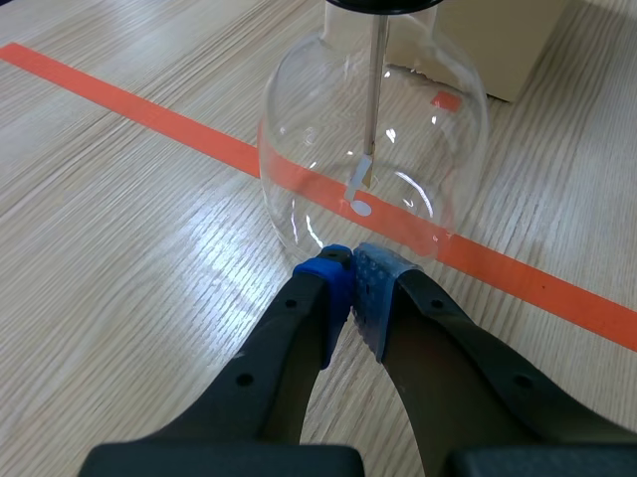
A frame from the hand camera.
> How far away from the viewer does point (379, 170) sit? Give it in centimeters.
Its depth is about 22.3 cm.
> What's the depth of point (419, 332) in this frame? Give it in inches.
Approximately 4.1 in.
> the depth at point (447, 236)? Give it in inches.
The camera is 7.8 in from point (447, 236).
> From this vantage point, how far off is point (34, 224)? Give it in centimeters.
I'd say 20.6 cm.
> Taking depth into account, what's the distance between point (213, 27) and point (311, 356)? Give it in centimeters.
Best guess: 30.2 cm.
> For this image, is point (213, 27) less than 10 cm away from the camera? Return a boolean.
false
